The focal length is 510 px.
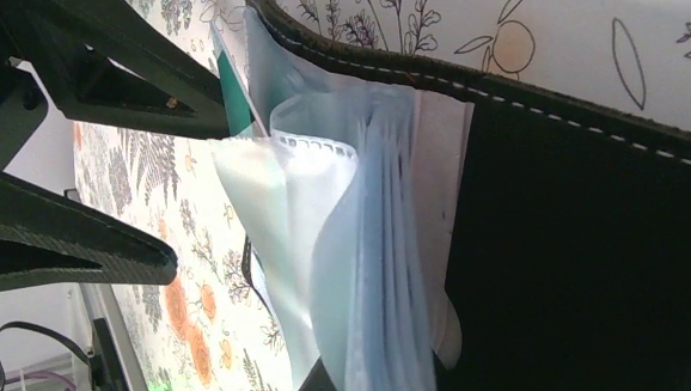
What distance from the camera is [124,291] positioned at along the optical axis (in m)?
0.42

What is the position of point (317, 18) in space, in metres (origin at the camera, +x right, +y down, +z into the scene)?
(-0.008, -0.049, 0.141)

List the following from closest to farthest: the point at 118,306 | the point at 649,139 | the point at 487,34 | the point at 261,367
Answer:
the point at 649,139
the point at 487,34
the point at 261,367
the point at 118,306

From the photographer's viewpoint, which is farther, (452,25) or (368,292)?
(452,25)

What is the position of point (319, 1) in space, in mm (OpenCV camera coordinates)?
(-7, -53, 139)

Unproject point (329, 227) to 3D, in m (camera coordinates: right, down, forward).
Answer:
(-0.002, 0.005, 0.081)

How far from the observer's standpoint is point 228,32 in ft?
0.63

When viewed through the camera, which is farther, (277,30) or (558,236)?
(277,30)

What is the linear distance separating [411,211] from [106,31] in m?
0.10

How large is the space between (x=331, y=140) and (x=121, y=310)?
417 millimetres

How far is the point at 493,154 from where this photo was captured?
8.0cm

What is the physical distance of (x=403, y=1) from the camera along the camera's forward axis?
0.11 m

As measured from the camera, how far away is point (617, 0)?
0.07 meters

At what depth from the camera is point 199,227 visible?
0.806 feet

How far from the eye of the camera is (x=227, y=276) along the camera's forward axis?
221 millimetres

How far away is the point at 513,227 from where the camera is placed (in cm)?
8.0

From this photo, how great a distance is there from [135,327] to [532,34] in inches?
15.17

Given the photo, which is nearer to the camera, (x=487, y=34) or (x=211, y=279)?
(x=487, y=34)

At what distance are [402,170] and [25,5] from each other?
0.372ft

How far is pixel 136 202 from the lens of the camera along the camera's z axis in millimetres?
347

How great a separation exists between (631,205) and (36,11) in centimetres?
14.3

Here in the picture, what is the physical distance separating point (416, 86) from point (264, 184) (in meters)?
0.03

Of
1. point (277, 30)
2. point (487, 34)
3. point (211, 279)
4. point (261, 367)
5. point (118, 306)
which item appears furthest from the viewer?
point (118, 306)
